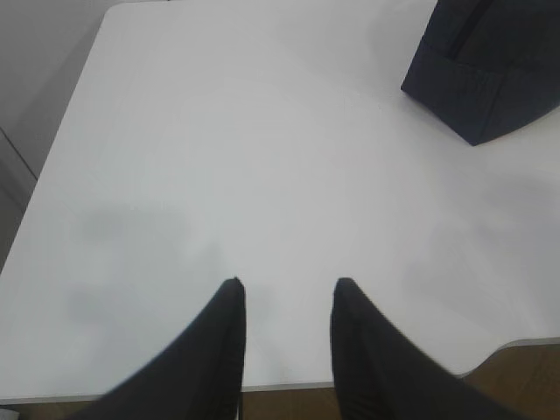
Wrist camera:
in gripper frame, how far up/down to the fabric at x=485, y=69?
3.8 centimeters up
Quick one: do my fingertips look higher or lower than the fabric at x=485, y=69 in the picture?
Lower
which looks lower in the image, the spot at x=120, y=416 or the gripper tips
The spot at x=120, y=416
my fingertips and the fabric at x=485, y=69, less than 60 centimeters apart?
Yes
